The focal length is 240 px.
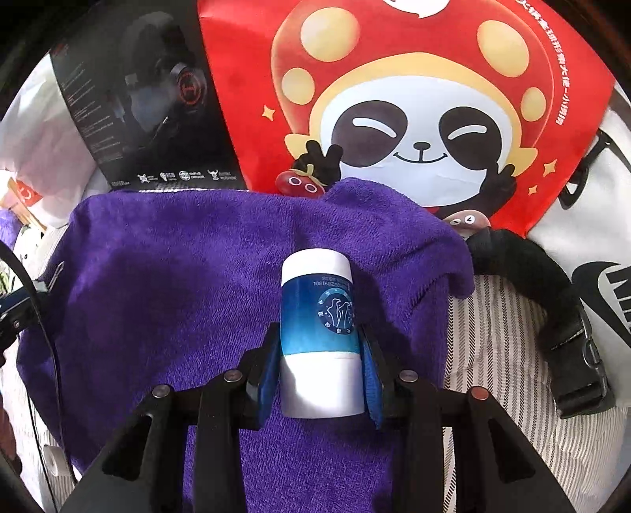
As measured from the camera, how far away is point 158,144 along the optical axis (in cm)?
15.4

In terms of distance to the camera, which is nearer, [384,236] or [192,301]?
[384,236]

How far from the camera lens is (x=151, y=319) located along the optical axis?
132mm

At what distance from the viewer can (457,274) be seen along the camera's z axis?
106 mm

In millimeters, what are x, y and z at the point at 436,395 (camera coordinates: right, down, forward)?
(37, 40, 63)

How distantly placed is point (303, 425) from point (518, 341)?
5.89 inches

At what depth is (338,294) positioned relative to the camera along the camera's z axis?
0.10 metres

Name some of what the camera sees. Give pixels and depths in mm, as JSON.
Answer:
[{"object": "purple towel", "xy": [177, 276], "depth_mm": 147}]

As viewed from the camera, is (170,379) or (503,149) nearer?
(503,149)

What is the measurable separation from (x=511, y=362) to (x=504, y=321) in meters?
0.03

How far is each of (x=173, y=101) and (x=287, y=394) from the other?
196 millimetres

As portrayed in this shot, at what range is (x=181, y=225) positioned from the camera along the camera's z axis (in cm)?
15.2

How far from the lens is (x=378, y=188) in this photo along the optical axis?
12.0 centimetres

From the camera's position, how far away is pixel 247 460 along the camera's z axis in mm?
92

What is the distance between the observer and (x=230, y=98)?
108mm

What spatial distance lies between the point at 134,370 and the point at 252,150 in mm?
165

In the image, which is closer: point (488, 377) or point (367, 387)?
point (367, 387)

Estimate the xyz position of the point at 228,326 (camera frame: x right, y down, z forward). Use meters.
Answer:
(-0.052, 0.034, 0.129)
